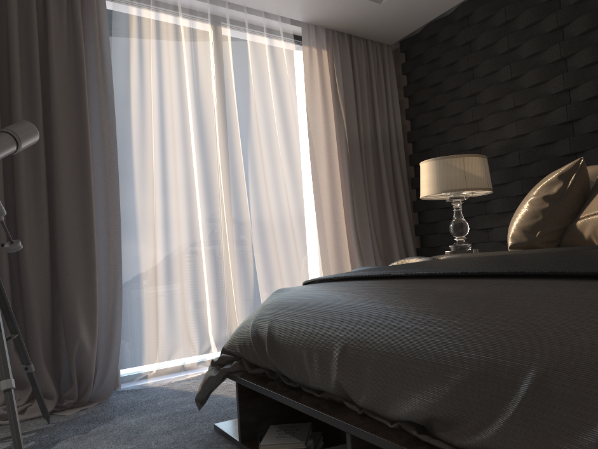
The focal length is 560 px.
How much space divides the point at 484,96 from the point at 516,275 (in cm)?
289

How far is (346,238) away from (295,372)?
258cm

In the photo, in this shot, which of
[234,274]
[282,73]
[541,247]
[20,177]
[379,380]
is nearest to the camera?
[379,380]

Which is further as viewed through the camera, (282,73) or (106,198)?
(282,73)

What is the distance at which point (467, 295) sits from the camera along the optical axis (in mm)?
1248

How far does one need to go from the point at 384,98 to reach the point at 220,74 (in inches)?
59.6

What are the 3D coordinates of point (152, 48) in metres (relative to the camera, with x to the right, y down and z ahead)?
(-0.93, -1.14, 3.68)

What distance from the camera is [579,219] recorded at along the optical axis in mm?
2092

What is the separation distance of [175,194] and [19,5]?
4.36 ft

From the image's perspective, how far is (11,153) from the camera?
2597mm

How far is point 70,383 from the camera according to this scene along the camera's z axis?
3.05 metres

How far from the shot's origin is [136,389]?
333cm

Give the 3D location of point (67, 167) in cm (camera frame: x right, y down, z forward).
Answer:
(-125, -31, 317)

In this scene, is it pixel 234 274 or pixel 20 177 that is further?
pixel 234 274

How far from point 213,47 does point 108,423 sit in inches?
98.7

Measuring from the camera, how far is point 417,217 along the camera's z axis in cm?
477

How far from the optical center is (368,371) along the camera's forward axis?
4.50ft

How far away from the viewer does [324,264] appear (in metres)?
4.25

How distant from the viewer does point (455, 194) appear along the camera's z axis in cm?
350

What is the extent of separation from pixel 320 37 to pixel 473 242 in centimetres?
199

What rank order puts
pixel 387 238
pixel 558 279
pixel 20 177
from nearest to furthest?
1. pixel 558 279
2. pixel 20 177
3. pixel 387 238

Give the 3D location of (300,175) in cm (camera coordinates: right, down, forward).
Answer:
(1, -37, 420)
